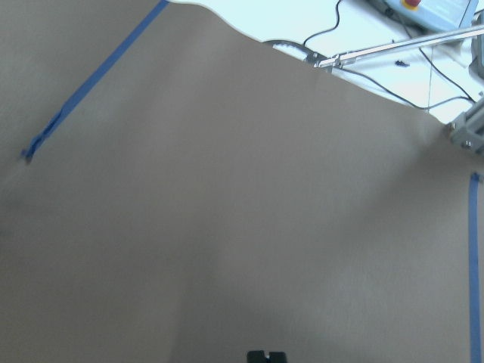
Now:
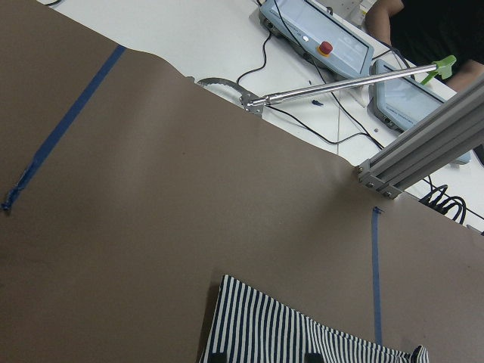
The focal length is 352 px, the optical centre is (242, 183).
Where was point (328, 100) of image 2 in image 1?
[416, 61]
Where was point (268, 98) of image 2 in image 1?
[339, 58]
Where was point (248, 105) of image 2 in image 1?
[314, 66]
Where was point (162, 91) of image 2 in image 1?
[206, 42]
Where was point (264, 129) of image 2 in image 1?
[325, 81]
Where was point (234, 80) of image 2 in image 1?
[300, 42]
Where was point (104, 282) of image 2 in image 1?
[122, 238]
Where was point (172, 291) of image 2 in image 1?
[198, 254]
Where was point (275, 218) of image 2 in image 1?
[334, 180]
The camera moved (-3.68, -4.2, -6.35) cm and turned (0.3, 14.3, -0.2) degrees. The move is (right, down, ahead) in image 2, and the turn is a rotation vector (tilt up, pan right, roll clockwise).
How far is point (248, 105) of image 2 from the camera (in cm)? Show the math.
In image 1: (314, 66)
Lens distortion: small
With the camera's turn undone = (314, 66) rotated by (-0.3, -14.3, 0.2) degrees = (226, 70)
Disparity in y = 70 - 105 = -35 px
Pixels from centre = 70 - 183 = -113 px
Depth = (focal length × move down - pixels from centre × move ahead) / disparity = (352 × (-4.2) - (-113) × (-6.35)) / (-35) = (-1478.4 - 717.55) / (-35) = -2195.95 / (-35) = 62.7 cm
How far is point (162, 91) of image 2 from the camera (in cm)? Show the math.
In image 1: (206, 42)
Lens distortion: small
With the camera's turn undone = (206, 42) rotated by (-0.3, -14.3, 0.2) degrees = (114, 36)
Disparity in y = 36 - 91 = -55 px
Pixels from centre = 36 - 183 = -147 px
Depth = (focal length × move down - pixels from centre × move ahead) / disparity = (352 × (-4.2) - (-147) × (-6.35)) / (-55) = (-1478.4 - 933.45) / (-55) = -2411.85 / (-55) = 43.9 cm
